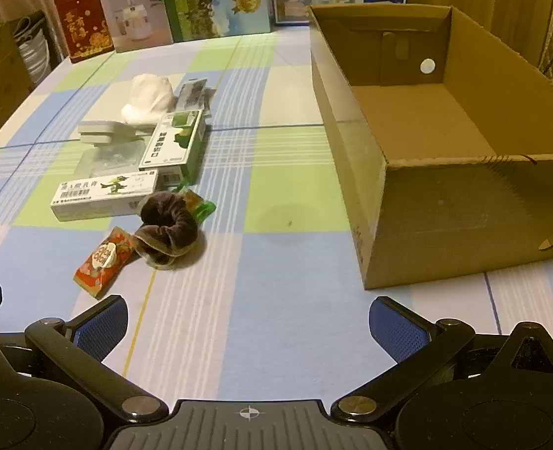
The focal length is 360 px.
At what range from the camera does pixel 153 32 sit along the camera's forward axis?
0.653 meters

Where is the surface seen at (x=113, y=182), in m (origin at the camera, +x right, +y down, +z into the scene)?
(-0.173, -0.045, 0.368)

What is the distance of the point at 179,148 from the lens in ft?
1.289

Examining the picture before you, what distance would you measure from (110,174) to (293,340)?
298 mm

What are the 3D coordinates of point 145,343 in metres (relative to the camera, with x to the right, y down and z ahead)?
(-0.103, 0.096, 0.273)

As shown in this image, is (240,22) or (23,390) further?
(240,22)

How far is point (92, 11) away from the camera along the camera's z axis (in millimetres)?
609

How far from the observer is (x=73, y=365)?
0.066 m

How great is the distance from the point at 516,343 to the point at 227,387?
0.218 meters

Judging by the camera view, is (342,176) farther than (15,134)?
No

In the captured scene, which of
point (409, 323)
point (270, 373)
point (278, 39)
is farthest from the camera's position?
point (278, 39)

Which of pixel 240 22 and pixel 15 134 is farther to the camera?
pixel 240 22

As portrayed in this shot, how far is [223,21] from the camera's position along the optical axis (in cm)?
64.6

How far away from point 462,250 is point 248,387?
0.621 feet

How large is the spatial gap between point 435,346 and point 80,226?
0.379 m

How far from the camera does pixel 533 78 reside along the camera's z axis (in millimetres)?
287

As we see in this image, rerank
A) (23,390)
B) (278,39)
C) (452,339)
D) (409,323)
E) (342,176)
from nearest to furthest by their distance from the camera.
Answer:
(23,390), (452,339), (409,323), (342,176), (278,39)

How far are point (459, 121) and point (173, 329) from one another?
1.392ft

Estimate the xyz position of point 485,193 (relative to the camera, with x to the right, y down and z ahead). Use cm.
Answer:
(13.8, -1.9, 21.6)

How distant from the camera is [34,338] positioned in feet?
0.236

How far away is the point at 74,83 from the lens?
614 millimetres

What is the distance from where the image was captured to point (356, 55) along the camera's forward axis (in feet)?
1.527

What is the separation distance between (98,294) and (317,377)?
0.663 ft
